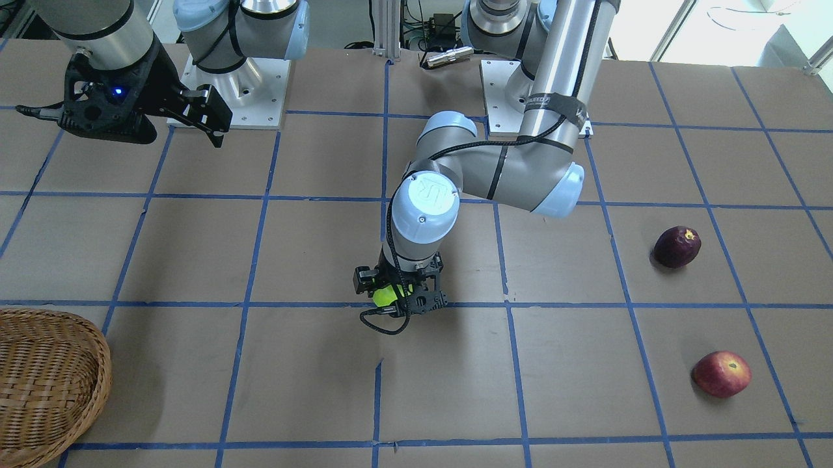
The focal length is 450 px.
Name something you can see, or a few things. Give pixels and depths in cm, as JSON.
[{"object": "aluminium frame post", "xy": [386, 12], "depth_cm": 108.2}]
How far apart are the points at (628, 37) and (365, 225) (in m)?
2.33
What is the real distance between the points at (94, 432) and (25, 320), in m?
0.22
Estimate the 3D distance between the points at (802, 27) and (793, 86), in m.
1.63
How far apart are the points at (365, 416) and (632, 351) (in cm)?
49.3
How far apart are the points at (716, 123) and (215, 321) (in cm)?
124.5
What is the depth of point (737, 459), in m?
0.75
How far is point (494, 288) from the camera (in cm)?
88.0
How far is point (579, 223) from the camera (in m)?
0.97
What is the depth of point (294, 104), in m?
1.10
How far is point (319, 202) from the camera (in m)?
0.96
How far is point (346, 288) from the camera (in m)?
0.86
